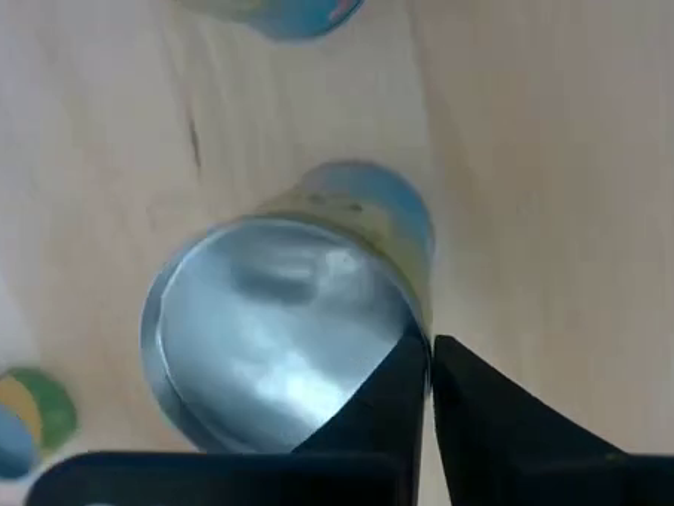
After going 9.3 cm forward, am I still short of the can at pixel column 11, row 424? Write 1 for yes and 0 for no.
1

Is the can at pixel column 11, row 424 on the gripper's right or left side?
left

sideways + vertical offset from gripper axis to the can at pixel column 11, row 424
23.2 cm to the left; 12.9 cm down

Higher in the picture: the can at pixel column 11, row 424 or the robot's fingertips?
the robot's fingertips

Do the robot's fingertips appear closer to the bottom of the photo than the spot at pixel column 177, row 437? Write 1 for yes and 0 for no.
0

